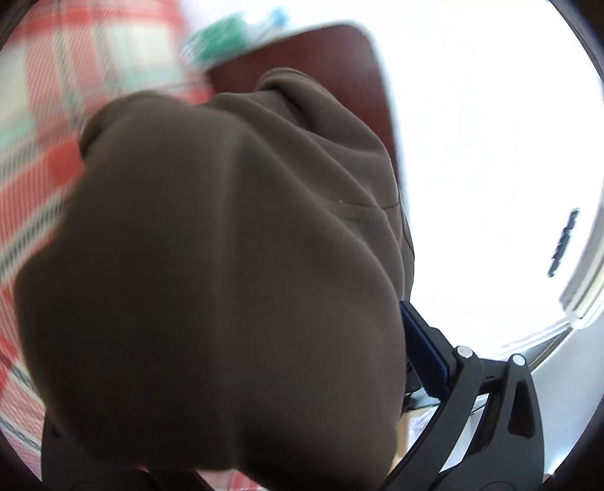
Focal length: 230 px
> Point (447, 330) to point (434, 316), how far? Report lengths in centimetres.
It's about 11.9cm.
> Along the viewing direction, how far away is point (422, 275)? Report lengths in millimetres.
Looks like 529mm.
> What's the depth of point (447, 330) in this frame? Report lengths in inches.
Looks like 25.1in.
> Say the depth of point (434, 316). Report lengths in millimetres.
Roughly 608mm from the viewpoint.
